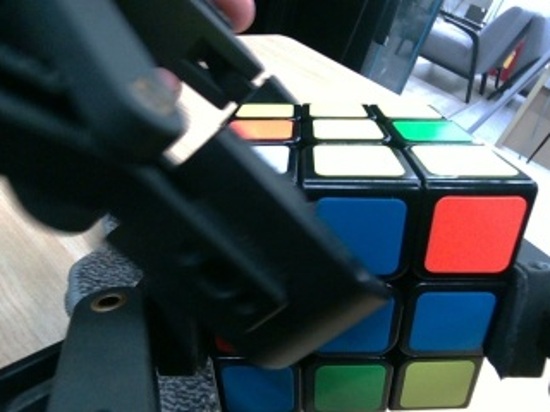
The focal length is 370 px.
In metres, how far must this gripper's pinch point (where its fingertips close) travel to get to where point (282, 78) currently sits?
0.432

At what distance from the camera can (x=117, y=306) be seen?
0.066 metres

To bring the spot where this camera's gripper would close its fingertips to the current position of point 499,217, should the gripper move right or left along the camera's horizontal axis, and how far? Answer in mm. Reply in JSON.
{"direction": "right", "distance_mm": 21}

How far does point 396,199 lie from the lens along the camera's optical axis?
0.060 metres

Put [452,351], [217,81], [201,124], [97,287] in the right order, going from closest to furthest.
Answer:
[452,351], [217,81], [97,287], [201,124]

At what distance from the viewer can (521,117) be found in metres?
1.386

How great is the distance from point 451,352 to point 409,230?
0.032 metres

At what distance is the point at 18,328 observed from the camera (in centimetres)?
17.9

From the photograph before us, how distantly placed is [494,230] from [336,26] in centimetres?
142.4

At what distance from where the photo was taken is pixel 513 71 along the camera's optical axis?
3.252 m

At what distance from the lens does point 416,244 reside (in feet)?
0.208

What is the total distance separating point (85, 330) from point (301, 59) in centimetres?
59.0

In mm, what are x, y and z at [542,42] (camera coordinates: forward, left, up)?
(2823, -2155, 1327)

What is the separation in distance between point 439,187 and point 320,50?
1458 mm

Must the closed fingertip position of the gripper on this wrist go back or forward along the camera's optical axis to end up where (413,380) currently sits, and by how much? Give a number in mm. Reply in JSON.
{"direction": "back", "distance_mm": 33}

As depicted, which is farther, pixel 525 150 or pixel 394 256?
pixel 525 150

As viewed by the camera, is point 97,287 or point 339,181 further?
point 97,287

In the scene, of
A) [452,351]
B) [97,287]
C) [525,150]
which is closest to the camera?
[452,351]

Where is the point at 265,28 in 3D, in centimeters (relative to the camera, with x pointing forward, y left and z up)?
(138.1, 3.2, 65.7)

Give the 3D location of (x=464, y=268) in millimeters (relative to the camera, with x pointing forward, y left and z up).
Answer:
(66, -35, -12)

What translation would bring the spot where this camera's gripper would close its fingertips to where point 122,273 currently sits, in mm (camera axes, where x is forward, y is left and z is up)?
(49, 80, -22)

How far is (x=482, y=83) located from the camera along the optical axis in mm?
3256

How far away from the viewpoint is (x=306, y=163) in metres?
0.065

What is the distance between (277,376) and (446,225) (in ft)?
0.154

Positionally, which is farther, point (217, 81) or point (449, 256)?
point (217, 81)

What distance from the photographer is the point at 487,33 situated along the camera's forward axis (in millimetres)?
2667

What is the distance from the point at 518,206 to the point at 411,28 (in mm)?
1894
